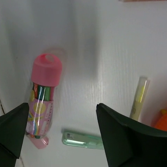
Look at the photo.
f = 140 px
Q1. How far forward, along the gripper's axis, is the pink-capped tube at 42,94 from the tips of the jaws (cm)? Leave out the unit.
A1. 3.6

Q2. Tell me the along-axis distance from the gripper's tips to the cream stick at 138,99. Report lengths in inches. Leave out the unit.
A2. 1.9

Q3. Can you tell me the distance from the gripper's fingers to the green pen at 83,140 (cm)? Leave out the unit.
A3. 13.3

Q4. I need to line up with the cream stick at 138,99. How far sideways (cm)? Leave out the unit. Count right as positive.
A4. +12.6

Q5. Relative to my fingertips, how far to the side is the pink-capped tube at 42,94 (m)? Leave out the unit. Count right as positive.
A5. -0.029

